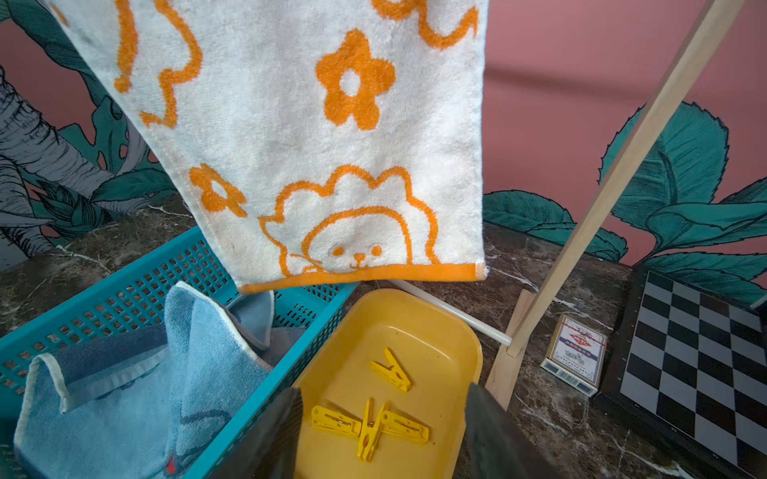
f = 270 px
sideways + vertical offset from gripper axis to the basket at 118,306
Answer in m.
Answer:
Left: 0.320 m and down: 0.118 m.
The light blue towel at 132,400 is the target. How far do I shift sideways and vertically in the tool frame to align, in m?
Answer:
Left: 0.275 m and down: 0.184 m.
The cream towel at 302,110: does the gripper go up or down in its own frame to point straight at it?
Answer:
Up.
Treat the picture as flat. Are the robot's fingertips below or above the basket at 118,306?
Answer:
Below.
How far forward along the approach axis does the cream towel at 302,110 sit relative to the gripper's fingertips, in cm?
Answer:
15.5 cm.
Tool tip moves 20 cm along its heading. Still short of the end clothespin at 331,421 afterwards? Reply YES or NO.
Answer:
NO.
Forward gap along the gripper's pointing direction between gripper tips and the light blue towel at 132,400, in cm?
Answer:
12.8 cm.
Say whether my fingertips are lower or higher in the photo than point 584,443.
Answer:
Higher.
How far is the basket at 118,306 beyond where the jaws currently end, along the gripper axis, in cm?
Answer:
19.5 cm.
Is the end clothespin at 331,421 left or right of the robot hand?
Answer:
Left.
